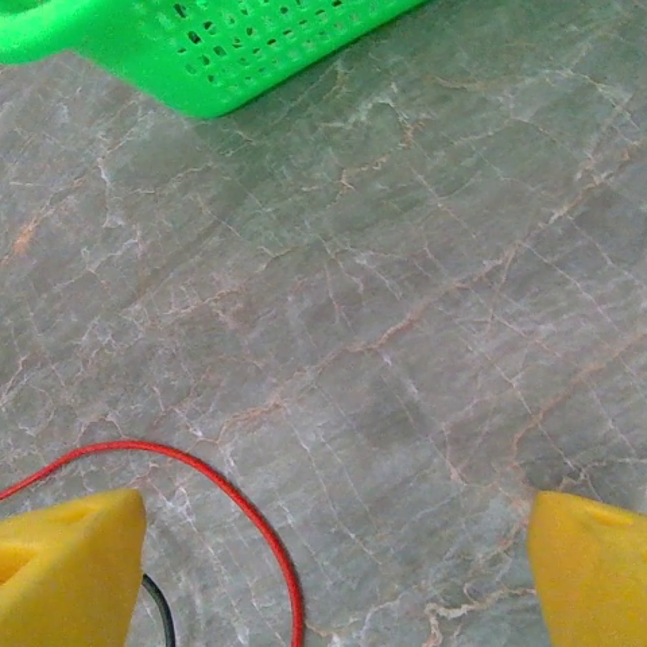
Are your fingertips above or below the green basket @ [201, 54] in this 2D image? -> below
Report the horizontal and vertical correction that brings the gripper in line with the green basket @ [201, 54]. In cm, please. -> left: 5.2 centimeters and up: 7.6 centimeters
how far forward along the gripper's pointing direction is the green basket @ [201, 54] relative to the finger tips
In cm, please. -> 15.5 centimeters
